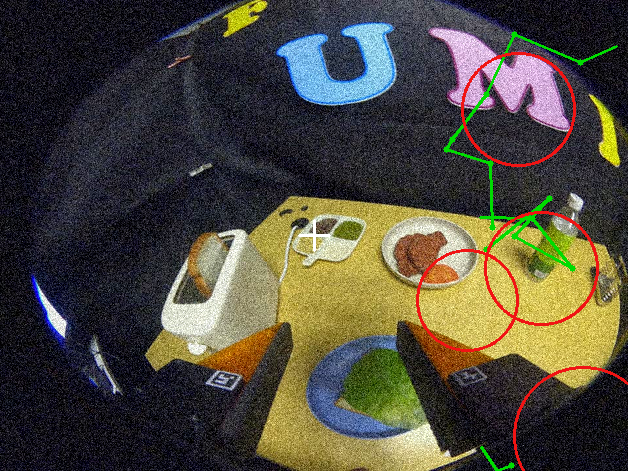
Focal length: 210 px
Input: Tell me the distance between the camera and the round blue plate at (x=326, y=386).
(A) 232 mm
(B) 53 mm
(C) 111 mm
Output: A
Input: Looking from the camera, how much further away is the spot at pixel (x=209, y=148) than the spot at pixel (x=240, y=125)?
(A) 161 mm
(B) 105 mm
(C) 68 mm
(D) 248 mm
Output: B
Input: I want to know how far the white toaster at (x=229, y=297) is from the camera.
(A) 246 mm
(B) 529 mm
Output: A
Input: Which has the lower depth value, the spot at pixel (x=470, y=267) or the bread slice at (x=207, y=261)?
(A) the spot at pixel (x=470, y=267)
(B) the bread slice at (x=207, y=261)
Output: B
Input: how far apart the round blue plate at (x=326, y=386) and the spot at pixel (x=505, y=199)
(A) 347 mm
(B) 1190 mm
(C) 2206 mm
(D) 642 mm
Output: D
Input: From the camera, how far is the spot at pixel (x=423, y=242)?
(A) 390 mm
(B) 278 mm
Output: A
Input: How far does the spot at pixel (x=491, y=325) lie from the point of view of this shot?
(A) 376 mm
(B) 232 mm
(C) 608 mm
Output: B
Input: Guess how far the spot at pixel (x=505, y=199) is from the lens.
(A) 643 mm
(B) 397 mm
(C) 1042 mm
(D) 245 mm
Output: B
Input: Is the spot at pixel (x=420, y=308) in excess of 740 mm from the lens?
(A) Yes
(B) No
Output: B
